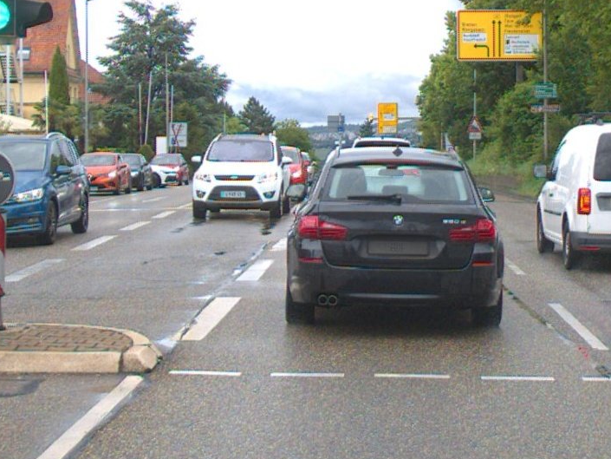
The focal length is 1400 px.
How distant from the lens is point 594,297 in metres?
14.4

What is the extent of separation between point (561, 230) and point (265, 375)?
32.4 ft

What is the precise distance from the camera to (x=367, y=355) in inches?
406

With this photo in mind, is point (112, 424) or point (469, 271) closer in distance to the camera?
point (112, 424)

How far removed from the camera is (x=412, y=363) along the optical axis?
992cm

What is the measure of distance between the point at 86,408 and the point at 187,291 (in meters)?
6.34

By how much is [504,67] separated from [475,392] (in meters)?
51.7

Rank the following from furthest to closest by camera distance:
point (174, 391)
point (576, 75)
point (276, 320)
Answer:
point (576, 75) → point (276, 320) → point (174, 391)

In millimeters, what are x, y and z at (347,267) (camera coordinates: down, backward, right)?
(277, -10782, 329)

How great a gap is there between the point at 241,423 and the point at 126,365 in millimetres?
1930

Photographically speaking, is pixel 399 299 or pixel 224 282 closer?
pixel 399 299

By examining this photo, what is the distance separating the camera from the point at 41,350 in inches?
378

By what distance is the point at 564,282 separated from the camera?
1558cm

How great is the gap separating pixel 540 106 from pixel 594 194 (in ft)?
103

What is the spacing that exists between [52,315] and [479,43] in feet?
151

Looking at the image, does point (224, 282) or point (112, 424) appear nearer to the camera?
point (112, 424)

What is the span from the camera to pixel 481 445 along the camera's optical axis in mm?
7361

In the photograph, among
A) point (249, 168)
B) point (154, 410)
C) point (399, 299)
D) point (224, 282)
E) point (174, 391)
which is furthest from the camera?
point (249, 168)

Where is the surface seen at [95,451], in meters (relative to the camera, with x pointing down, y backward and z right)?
(1.04, -7.07, -1.03)

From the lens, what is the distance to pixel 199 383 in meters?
9.10

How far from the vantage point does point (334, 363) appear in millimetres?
9945

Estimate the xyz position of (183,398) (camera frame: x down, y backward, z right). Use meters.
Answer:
(0.95, -8.43, -0.72)

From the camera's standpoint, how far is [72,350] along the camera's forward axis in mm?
9623
